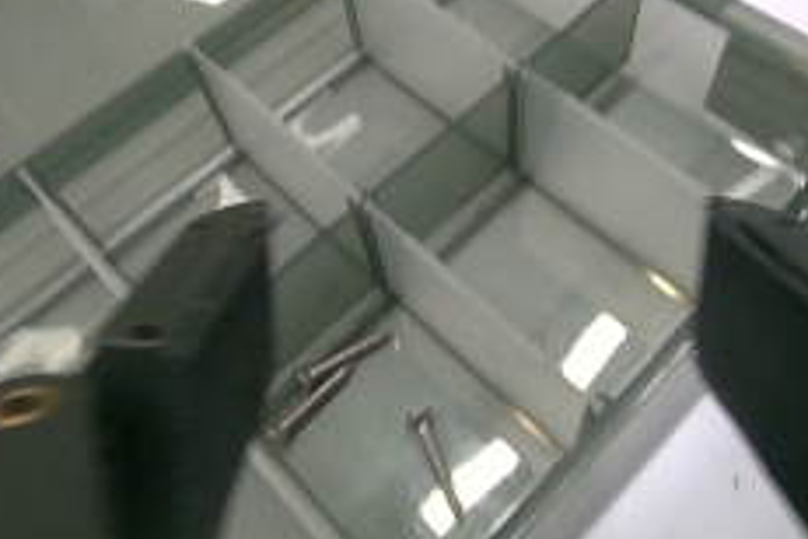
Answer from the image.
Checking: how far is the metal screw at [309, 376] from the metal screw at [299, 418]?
1.0 centimetres
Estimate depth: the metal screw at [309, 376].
17.9 centimetres
